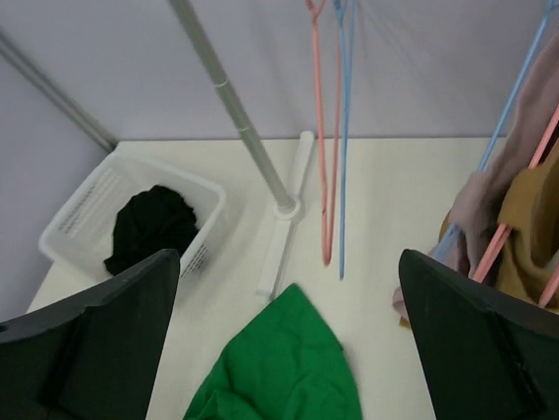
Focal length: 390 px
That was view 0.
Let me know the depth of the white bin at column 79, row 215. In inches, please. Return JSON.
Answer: {"value_in": 32.6}
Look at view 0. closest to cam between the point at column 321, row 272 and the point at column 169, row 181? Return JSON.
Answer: {"value": "point at column 321, row 272"}
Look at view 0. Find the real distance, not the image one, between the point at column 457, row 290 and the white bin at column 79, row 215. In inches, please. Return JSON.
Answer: {"value_in": 34.2}
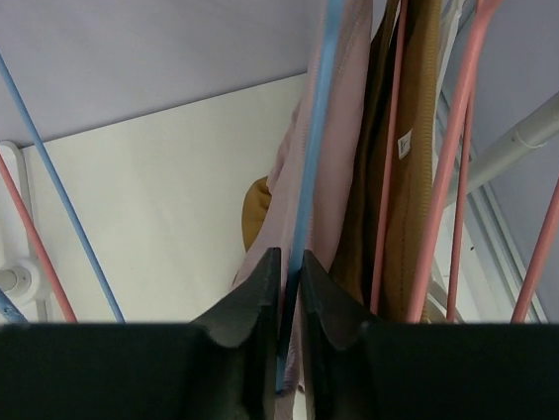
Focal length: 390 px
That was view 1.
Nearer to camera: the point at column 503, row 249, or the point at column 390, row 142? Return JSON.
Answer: {"value": "point at column 390, row 142"}
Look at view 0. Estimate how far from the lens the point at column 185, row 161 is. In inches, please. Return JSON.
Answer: {"value_in": 36.3}
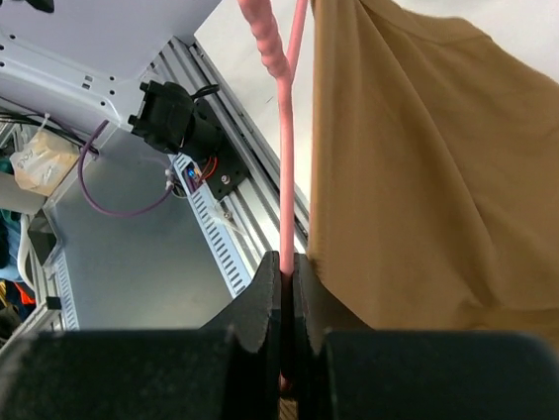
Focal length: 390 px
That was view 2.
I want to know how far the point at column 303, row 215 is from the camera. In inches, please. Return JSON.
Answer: {"value_in": 19.9}
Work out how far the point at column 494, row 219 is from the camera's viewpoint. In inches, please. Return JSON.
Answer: {"value_in": 13.9}
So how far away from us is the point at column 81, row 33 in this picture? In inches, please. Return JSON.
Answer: {"value_in": 28.1}
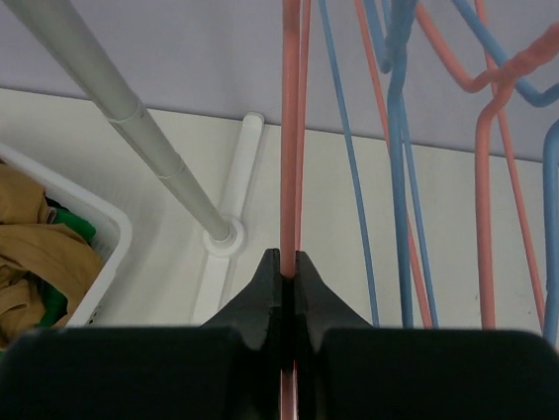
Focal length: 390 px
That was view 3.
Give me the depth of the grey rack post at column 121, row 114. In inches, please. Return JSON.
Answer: {"value_in": 8.2}
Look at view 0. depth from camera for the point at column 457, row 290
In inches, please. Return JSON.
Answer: {"value_in": 3.8}
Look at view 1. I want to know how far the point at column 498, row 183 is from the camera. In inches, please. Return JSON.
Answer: {"value_in": 21.2}
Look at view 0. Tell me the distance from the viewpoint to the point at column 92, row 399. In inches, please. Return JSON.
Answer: {"value_in": 3.4}
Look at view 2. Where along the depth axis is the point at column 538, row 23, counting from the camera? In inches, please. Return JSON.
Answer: {"value_in": 15.6}
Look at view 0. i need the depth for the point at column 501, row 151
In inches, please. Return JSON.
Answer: {"value_in": 11.7}
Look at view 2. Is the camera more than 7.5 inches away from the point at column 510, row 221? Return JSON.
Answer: {"value": true}
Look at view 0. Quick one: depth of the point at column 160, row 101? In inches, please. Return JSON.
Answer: {"value_in": 33.5}
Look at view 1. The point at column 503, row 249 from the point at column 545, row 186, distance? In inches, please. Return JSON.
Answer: {"value_in": 4.3}
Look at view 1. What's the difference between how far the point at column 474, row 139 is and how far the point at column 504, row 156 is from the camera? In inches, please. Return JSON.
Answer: {"value_in": 10.9}
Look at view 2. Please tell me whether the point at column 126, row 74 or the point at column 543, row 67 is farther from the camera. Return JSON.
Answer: {"value": "point at column 126, row 74"}
